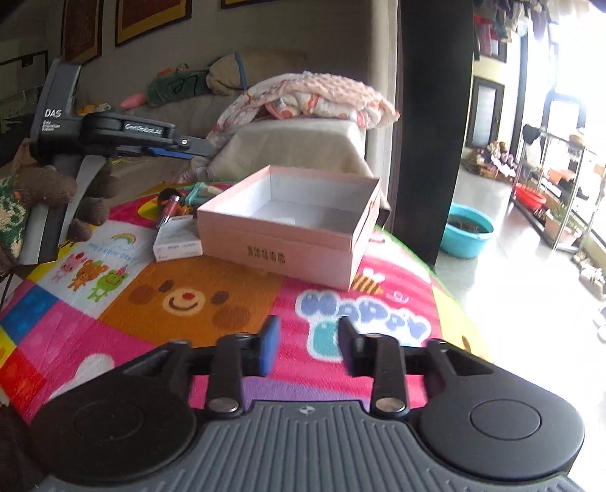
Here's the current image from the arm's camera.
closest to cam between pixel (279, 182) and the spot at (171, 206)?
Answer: spot at (171, 206)
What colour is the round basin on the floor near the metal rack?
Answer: The basin is turquoise blue.
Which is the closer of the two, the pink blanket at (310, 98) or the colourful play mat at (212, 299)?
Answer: colourful play mat
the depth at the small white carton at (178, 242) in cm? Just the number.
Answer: 35
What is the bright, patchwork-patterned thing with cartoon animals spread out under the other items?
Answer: It is a colourful play mat or blanket with cartoon pictures on it.
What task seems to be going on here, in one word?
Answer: Packing
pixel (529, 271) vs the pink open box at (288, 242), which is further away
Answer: pixel (529, 271)
